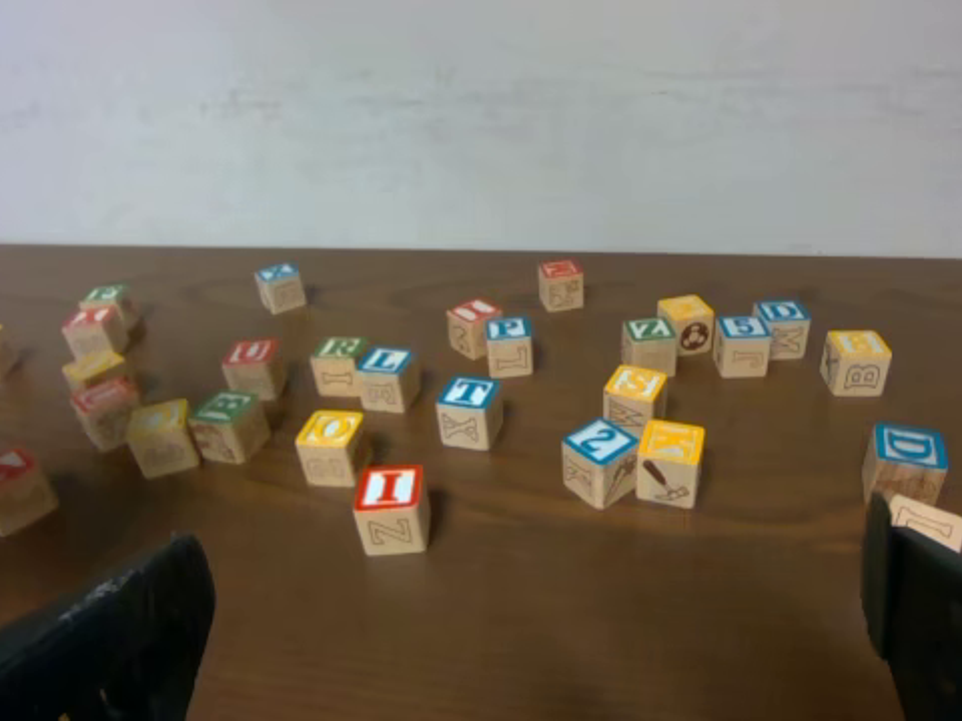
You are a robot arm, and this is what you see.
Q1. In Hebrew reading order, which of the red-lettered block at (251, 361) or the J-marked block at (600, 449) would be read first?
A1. The J-marked block.

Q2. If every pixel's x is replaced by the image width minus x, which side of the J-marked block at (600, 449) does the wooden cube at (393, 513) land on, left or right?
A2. Right.

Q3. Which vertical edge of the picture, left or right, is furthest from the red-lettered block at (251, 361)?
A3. Right.

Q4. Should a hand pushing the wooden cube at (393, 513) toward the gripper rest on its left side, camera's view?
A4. Yes.

